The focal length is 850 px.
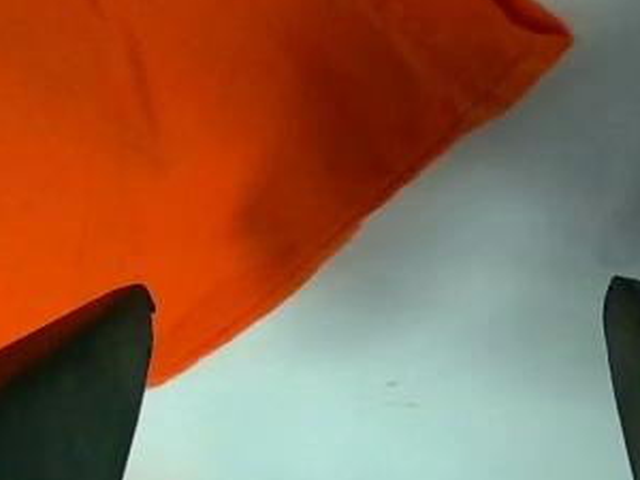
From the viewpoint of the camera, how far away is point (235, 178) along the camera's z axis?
0.171 m

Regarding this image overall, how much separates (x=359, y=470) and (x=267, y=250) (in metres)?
0.104

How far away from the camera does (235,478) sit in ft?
0.977

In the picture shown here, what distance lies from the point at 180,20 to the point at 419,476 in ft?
0.520

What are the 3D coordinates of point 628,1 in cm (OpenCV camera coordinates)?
(4.4, -3.4, 11.5)

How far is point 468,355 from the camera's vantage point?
0.637 feet

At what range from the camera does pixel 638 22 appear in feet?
0.383

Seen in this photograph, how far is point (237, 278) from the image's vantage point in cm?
19.7

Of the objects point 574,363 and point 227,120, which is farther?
point 574,363

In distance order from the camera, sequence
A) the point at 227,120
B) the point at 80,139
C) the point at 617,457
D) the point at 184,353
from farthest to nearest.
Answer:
the point at 184,353
the point at 617,457
the point at 80,139
the point at 227,120

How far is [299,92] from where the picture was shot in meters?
0.148

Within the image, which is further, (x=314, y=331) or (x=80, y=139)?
(x=314, y=331)

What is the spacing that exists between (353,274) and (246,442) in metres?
0.106

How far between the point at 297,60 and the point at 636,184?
62 millimetres

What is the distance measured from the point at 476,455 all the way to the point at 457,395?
0.029m

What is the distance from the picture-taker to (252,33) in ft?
0.467

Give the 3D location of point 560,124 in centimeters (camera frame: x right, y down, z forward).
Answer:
(4.0, -1.9, 13.6)

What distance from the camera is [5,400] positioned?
102mm

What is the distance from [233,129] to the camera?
161 millimetres

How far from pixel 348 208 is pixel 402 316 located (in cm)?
3.9

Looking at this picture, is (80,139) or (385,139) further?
(80,139)

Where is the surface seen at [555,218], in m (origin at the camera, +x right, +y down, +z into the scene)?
(0.043, -0.004, 0.152)

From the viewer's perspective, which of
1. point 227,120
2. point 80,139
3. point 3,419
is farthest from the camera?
point 80,139
